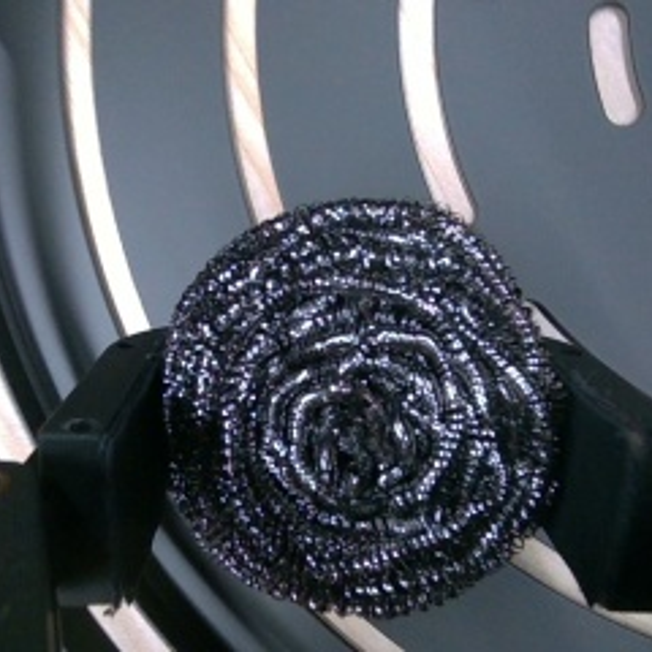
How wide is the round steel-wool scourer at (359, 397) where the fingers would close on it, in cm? 4.8 cm
